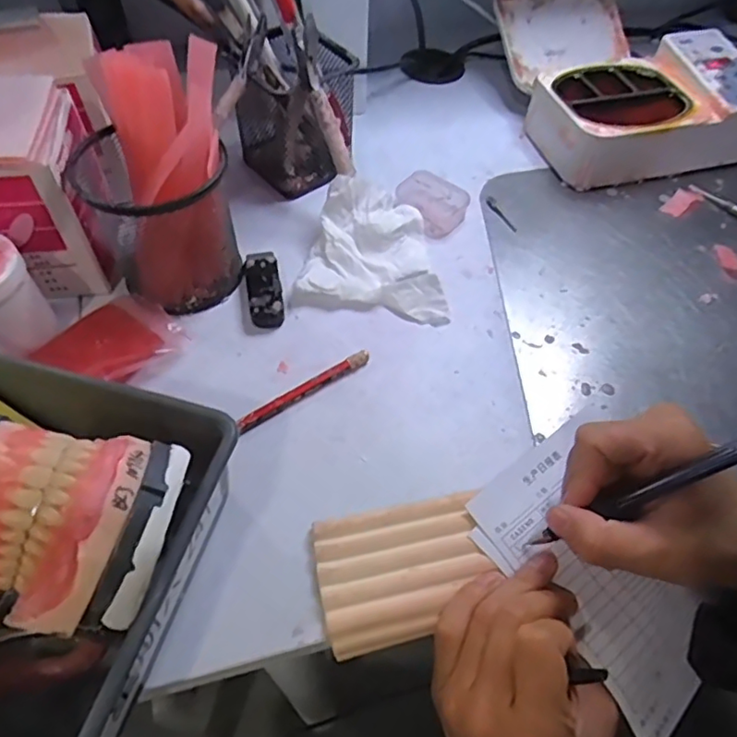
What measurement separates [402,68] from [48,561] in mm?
583

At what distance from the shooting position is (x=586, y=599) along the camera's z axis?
30.8 centimetres

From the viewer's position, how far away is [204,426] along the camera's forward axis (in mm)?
294

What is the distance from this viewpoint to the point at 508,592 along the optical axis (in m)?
0.289

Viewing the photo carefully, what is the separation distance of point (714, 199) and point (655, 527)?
359 mm

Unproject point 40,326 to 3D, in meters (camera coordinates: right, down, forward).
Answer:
(-0.208, -0.027, 0.376)

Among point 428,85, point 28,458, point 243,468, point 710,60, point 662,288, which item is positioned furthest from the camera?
point 428,85

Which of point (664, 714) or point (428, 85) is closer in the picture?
point (664, 714)

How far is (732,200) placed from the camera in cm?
49.1

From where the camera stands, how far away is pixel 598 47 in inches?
23.17

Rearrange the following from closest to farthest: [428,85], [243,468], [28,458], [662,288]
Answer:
[28,458], [243,468], [662,288], [428,85]

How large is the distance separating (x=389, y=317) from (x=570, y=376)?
12.9cm

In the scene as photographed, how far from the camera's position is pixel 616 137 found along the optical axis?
46.7 centimetres

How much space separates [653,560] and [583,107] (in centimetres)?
38.8

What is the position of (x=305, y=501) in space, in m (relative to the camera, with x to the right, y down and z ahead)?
(-0.036, 0.075, 0.335)

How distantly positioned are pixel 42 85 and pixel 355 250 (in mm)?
222

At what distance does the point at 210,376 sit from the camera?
0.381m

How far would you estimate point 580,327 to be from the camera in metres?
0.411

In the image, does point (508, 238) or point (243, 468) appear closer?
point (243, 468)

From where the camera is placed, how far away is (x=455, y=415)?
37.0cm

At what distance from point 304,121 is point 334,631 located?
37.5 centimetres

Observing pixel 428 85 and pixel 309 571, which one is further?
pixel 428 85

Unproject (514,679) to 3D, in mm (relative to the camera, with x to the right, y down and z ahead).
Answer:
(63, 133, 253)
